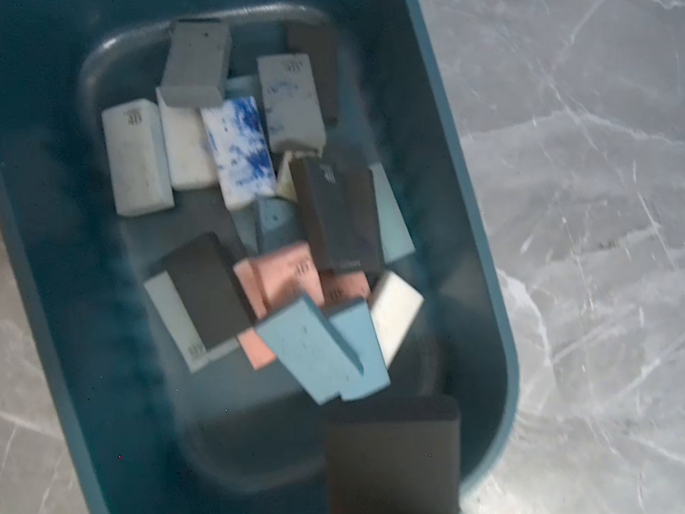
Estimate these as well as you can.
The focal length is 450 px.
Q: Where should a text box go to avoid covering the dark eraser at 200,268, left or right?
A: Right.
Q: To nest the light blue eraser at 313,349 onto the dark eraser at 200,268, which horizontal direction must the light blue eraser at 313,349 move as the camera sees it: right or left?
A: Left.
